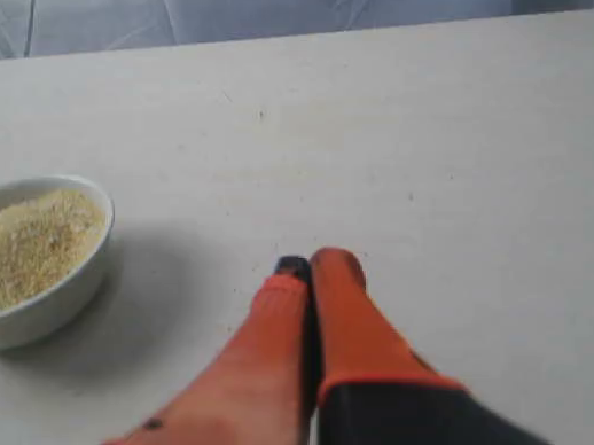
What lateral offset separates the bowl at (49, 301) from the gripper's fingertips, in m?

Probably 0.142 metres to the left.

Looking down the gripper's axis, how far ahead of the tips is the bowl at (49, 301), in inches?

That'd be 6.6 inches.

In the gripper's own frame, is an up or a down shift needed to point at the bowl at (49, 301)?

Go down.

